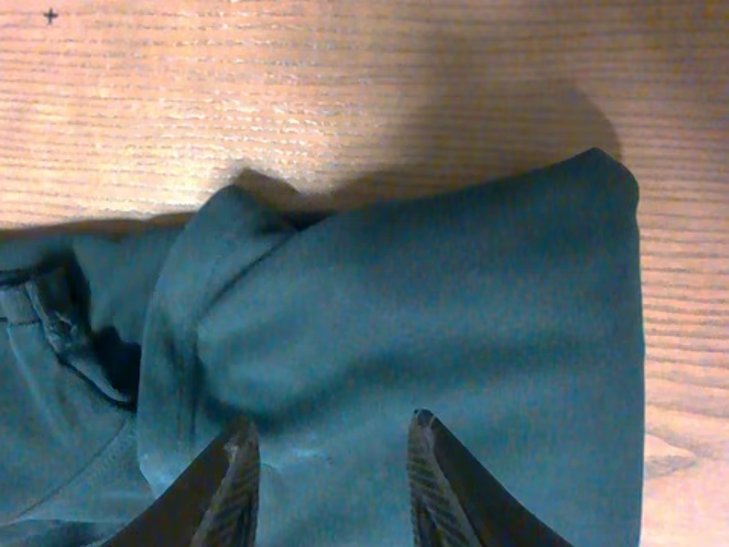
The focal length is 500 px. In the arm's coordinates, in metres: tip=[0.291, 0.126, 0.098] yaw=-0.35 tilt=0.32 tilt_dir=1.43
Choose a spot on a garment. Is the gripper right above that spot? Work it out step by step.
Garment: at (63, 356)
Spot straight below the gripper: (347, 340)
Gap right in the image ≈ -0.119 m
Gap up in the image ≈ -0.013 m
Image right, in the arm's axes = (cos(yaw), sin(yaw)) = (cos(-0.35), sin(-0.35)) = (0.939, -0.343)
Image up, in the arm's axes = (-sin(yaw), cos(yaw)) = (0.343, 0.939)
Move = gap right × image right + gap up × image up = -0.119 × (0.939, -0.343) + (-0.013) × (0.343, 0.939) = (-0.116, 0.029) m
Goal = tip + move = (0.291, 0.126) + (-0.116, 0.029) = (0.175, 0.155) m
Distance to move = √((-0.116)² + 0.029²) = 0.120 m
Lined up (within 0.02 m)? 0.120 ≥ 0.02, so no
